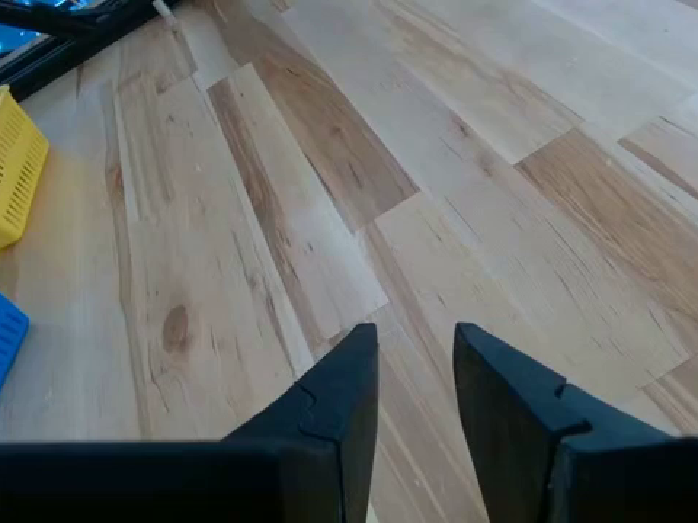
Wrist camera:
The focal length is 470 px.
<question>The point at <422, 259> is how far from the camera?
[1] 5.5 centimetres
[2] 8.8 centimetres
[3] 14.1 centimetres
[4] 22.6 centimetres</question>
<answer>4</answer>
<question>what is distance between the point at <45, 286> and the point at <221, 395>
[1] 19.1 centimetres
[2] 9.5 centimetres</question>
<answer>1</answer>
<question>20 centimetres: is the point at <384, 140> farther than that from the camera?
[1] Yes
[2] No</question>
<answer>1</answer>
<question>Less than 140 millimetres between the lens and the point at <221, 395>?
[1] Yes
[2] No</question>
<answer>2</answer>
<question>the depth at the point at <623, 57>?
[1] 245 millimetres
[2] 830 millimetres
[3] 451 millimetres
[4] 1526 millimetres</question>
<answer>1</answer>
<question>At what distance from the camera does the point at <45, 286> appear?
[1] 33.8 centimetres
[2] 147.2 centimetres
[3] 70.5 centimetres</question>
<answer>1</answer>
